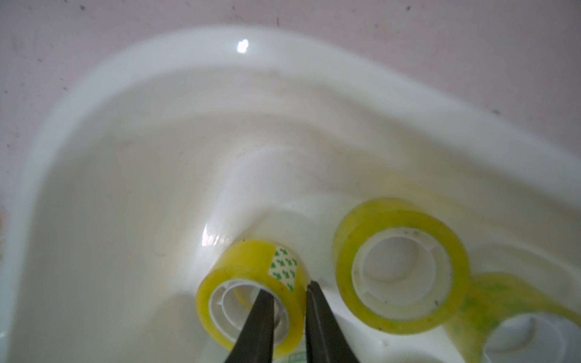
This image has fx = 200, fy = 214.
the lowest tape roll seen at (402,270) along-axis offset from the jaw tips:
7 millimeters
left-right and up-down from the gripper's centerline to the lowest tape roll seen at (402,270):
Right: 55 millimeters, up: 8 millimeters
